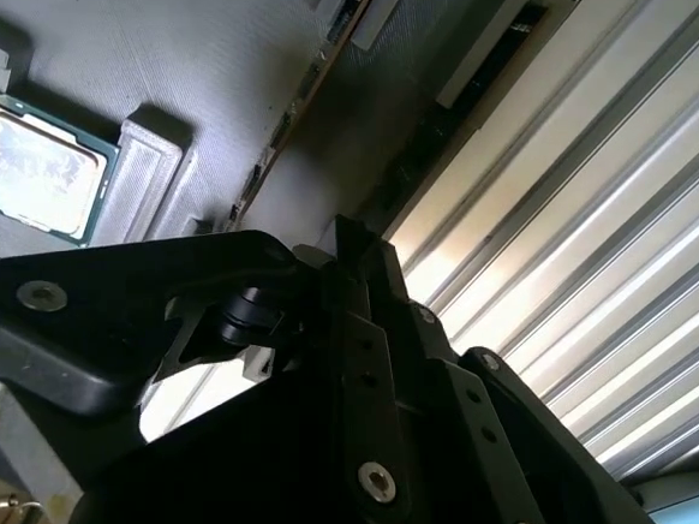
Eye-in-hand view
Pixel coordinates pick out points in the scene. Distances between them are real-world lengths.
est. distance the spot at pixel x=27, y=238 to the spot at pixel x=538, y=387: 21.4 cm.
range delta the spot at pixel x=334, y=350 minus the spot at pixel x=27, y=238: -6.9 cm.
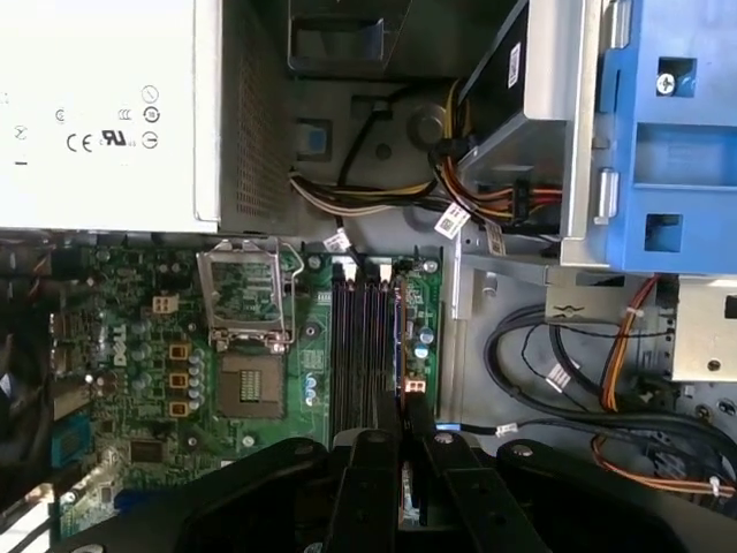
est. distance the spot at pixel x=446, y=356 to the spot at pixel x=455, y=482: 21.0 cm.
